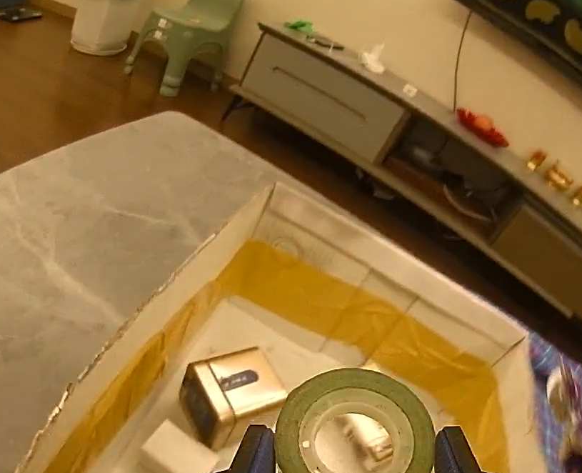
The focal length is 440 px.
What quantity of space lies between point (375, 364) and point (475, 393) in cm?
8.7

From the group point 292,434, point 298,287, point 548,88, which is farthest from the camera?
point 548,88

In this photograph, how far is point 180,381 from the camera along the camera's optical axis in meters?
0.29

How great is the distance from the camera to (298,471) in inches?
4.24

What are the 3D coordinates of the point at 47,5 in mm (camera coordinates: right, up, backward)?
(-1618, 1586, -2287)

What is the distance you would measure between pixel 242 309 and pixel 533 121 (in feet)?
5.26

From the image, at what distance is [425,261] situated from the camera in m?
1.54

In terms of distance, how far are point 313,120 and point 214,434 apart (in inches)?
57.24

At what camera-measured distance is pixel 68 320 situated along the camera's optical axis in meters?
0.30

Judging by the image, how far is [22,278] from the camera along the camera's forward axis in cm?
30.7

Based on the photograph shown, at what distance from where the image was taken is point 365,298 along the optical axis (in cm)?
32.1

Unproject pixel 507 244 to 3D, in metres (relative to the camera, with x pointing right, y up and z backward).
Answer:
(0.742, -0.005, -1.399)

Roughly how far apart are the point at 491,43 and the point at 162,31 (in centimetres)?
131.0

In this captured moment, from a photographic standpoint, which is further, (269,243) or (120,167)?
(120,167)

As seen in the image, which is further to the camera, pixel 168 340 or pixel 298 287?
pixel 298 287

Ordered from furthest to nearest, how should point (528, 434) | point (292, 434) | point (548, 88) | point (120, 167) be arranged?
point (548, 88)
point (120, 167)
point (528, 434)
point (292, 434)

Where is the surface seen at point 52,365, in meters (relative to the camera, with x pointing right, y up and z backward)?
(-0.167, -0.079, -0.263)

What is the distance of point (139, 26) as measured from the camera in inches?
81.61

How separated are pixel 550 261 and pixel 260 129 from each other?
1263mm

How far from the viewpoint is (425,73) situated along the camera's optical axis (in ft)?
5.38

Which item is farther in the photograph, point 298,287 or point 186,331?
point 298,287

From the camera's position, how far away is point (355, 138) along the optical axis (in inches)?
60.61

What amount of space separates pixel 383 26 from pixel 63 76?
4.428ft
